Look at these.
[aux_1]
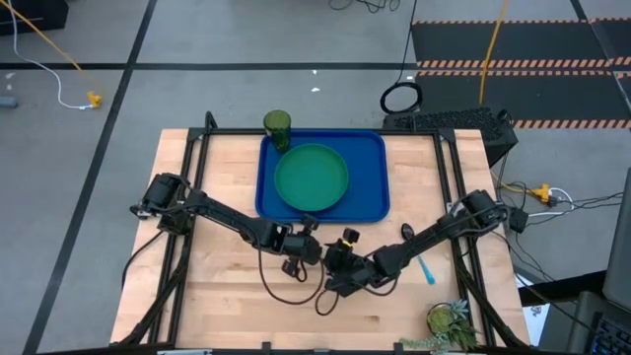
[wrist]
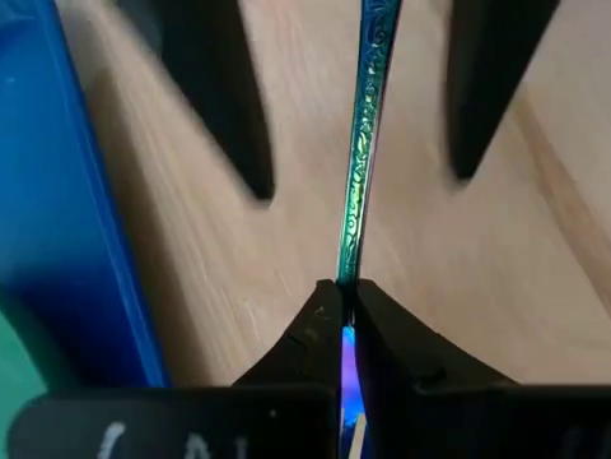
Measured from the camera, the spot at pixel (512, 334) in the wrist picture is 12.6 cm away.
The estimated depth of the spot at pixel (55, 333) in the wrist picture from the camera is 21.2 cm.
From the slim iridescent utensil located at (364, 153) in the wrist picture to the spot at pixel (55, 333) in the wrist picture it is 19.7 cm.
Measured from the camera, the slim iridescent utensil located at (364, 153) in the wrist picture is 9.9 cm away.
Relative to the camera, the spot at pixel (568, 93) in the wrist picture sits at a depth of 12.4 cm.
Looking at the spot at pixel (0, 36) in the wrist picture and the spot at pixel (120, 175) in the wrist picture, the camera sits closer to the spot at pixel (120, 175) in the wrist picture.
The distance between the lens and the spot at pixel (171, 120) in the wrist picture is 19.1 cm.
